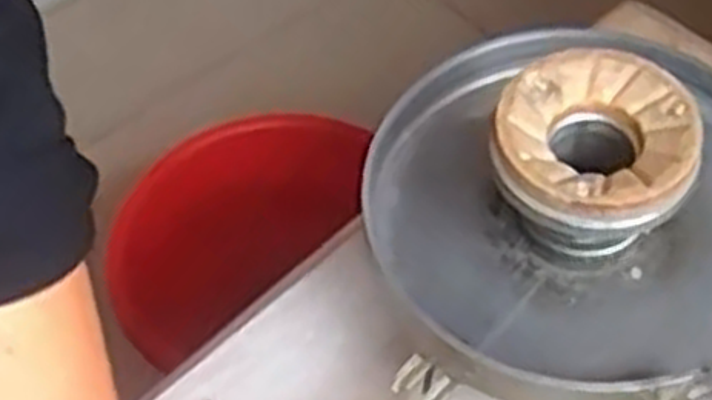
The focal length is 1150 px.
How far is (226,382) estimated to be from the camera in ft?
2.19

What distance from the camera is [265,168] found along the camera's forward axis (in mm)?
1104

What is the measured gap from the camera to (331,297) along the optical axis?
0.70m

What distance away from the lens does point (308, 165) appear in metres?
1.10

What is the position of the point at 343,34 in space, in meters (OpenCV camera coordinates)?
(-0.016, -0.218, 1.537)

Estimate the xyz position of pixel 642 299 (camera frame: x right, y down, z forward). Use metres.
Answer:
(0.158, 0.055, 0.633)

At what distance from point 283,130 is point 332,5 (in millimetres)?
514

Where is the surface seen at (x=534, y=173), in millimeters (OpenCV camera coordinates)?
(89, -13, 577)

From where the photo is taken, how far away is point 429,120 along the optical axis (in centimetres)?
69.1

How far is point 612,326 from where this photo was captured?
61.8 cm

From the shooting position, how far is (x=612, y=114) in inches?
24.33

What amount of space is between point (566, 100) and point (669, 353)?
0.476ft

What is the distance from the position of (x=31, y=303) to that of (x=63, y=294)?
1.4 centimetres

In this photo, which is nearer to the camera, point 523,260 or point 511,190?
point 511,190

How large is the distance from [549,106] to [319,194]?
50.4cm

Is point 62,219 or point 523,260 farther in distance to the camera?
point 523,260

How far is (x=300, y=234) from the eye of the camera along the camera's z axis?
3.597 ft

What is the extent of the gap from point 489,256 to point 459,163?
6.1 centimetres

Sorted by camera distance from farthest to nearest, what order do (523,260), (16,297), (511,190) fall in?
(523,260) > (511,190) > (16,297)

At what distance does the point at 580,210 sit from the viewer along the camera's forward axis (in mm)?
569

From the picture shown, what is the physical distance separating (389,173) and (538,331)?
0.14 metres

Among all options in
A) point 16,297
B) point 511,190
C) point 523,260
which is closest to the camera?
point 16,297
